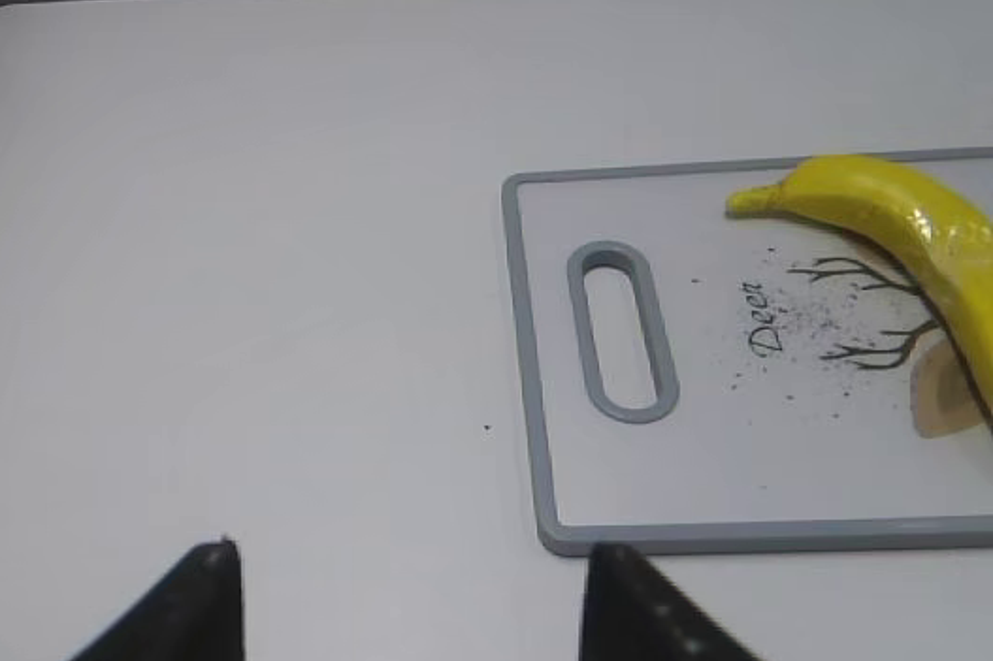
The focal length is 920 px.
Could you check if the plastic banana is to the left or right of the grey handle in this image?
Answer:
right
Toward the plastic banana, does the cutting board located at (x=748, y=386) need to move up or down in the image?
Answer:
up
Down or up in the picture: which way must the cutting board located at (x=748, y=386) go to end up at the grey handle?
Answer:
up
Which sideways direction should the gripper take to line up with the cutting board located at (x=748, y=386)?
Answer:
right
